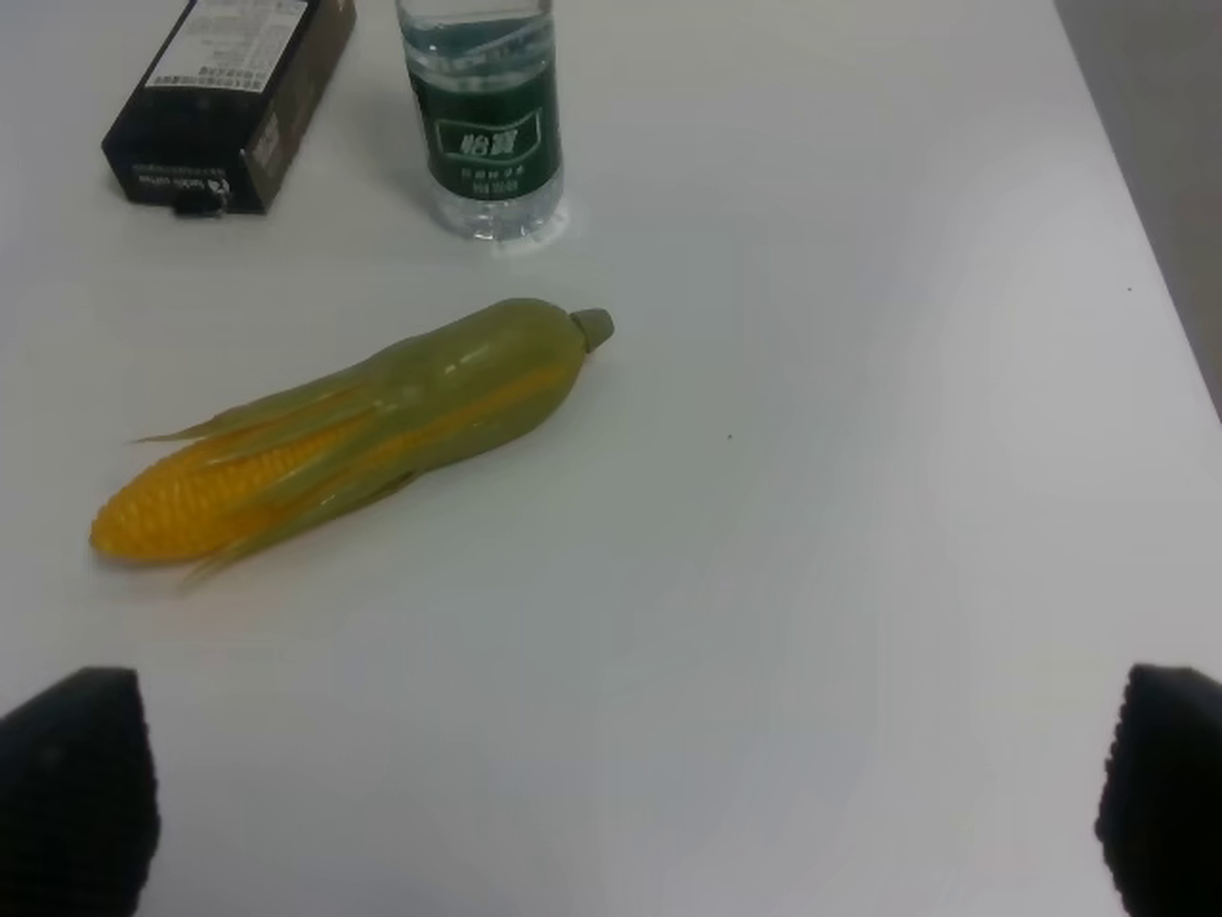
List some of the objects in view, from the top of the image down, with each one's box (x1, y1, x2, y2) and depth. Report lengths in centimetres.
clear plastic water bottle: [395, 0, 563, 239], 44.4 cm
black box: [103, 0, 355, 214], 50.7 cm
yellow corn cob: [90, 300, 611, 571], 40.0 cm

